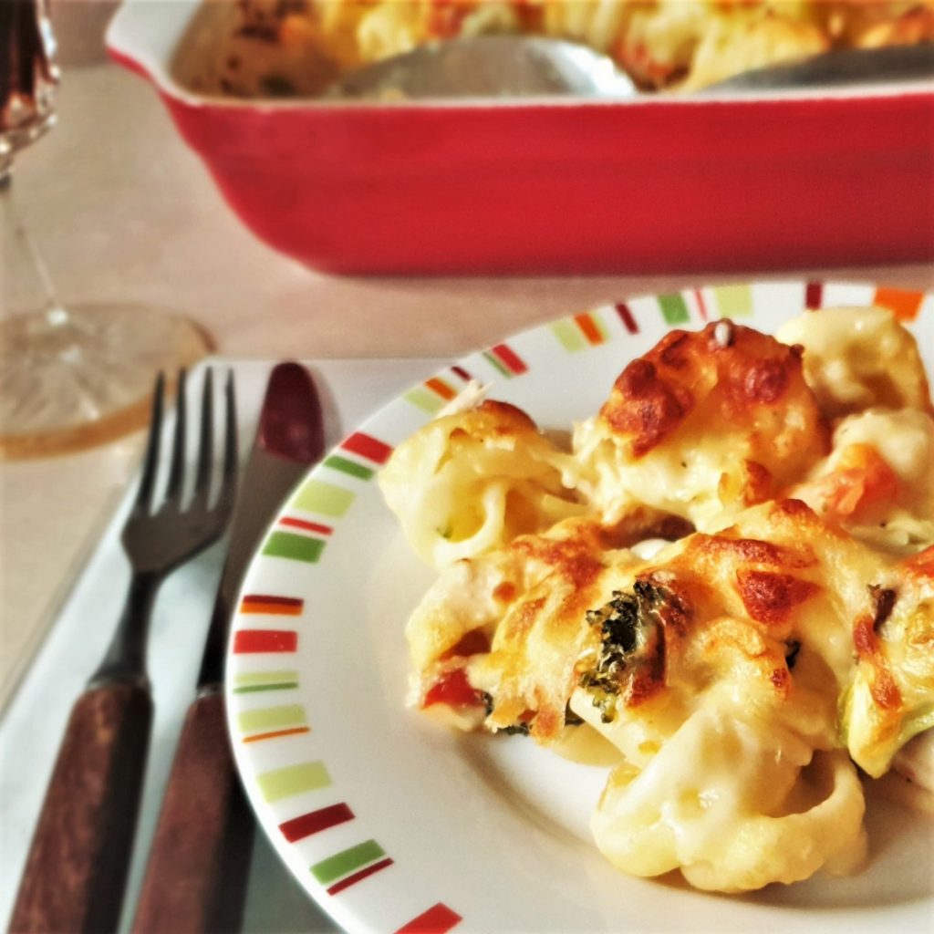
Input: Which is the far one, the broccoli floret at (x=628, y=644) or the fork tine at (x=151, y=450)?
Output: The fork tine
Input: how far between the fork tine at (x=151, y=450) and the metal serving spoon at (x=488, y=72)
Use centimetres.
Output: 17 centimetres
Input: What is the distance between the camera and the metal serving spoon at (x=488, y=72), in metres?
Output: 0.53 metres
